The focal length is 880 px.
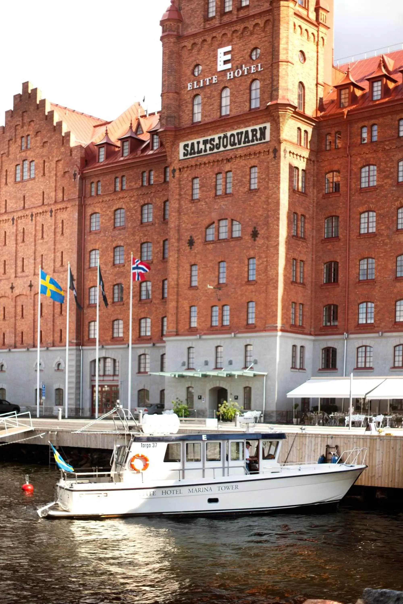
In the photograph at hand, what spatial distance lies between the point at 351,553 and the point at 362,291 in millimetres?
34186

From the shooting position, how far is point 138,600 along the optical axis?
23.9 metres

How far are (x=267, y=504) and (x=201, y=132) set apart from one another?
3615 cm

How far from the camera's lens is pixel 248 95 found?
63.3 metres

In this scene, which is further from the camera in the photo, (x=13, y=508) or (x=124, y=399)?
(x=124, y=399)

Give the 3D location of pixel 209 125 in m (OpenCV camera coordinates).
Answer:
(0.57, -13.01, 64.75)

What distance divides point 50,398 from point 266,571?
52.7m

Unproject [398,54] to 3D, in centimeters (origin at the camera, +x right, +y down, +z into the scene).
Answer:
(1531, -1924, 6831)

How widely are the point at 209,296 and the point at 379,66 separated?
20766mm

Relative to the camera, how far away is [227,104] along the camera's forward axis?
2539 inches

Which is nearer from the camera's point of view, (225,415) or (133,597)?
(133,597)

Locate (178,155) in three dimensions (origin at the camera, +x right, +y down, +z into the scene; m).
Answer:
(-1.78, -11.21, 67.12)

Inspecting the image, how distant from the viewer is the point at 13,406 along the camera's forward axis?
237 feet

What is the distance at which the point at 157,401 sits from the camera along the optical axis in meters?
69.9

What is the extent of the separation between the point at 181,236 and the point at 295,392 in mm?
15856

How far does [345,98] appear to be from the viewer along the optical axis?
211ft

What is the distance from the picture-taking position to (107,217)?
75.5 m

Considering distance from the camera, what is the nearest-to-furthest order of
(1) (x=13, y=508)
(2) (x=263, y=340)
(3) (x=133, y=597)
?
(3) (x=133, y=597) < (1) (x=13, y=508) < (2) (x=263, y=340)

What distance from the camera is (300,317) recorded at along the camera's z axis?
6281cm

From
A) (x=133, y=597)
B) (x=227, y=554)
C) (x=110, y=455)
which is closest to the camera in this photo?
(x=133, y=597)

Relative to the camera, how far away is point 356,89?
212 ft

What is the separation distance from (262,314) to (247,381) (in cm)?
479
